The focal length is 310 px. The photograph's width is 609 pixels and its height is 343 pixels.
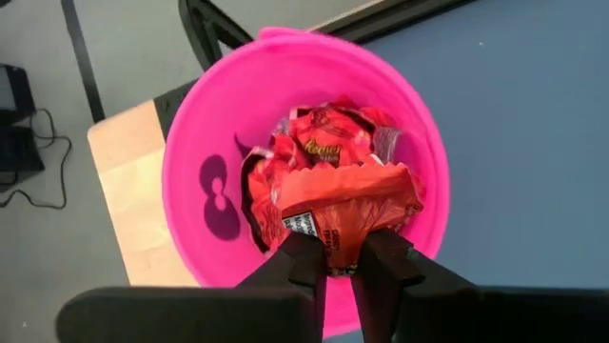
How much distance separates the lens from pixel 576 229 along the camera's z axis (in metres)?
0.213

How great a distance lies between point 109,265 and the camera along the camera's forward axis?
1431 millimetres

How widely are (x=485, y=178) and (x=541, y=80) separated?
77 millimetres

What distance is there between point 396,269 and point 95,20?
1.761 metres

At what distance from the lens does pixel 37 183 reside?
1522mm

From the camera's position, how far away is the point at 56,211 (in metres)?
1.499

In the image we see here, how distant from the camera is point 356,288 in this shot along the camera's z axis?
0.294 feet

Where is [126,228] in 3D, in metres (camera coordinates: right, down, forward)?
(-0.188, 0.056, 0.319)

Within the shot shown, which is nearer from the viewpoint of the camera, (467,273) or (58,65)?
(467,273)

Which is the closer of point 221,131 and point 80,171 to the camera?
point 221,131

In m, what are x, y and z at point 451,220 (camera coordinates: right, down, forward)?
(0.111, 0.035, 0.235)

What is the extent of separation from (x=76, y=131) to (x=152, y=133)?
1.468 meters

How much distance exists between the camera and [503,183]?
0.733 feet

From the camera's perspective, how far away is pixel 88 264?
4.816ft

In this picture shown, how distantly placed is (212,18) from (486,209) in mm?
265

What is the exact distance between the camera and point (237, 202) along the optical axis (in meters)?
0.217

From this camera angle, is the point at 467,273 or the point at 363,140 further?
the point at 467,273

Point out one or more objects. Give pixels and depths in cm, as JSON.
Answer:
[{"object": "orange-red candy", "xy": [347, 206], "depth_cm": 8.4}, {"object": "pink basket", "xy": [190, 171], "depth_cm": 18.0}]
